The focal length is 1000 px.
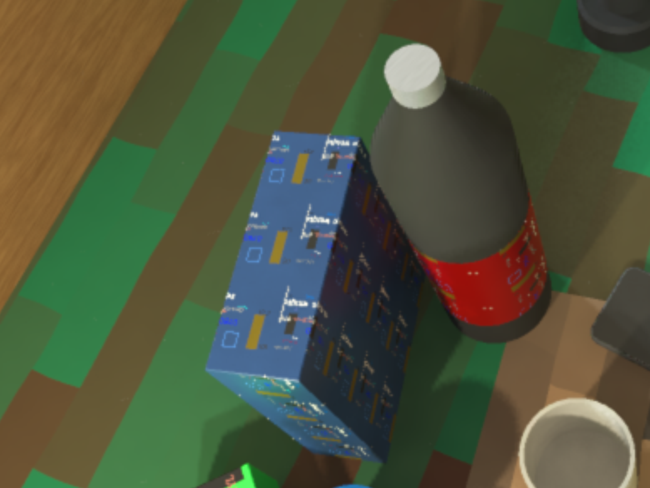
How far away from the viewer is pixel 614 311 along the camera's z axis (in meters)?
0.751

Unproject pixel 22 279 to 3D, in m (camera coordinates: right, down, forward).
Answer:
(-0.264, 0.032, 0.938)

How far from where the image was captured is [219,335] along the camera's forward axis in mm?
615

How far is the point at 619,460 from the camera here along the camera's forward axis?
2.321 feet

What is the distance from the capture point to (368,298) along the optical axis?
27.15 inches

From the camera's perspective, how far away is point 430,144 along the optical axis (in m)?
0.554

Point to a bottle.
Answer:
(462,198)

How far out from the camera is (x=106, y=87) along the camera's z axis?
3.162ft

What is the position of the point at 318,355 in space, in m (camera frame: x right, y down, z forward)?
(-0.004, 0.067, 0.611)

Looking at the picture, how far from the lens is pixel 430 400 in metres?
0.776

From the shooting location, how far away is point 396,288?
0.749m

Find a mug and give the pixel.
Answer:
(583, 468)
